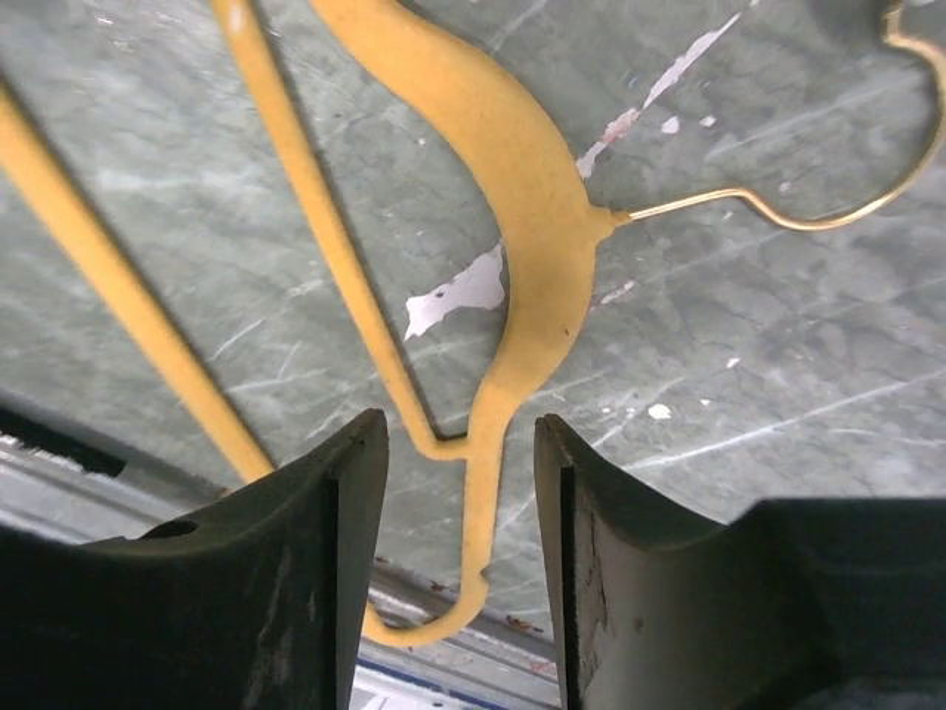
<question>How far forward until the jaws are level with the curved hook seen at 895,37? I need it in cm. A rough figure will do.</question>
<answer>5 cm</answer>
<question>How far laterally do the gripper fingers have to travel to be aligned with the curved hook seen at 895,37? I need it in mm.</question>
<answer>94 mm right</answer>
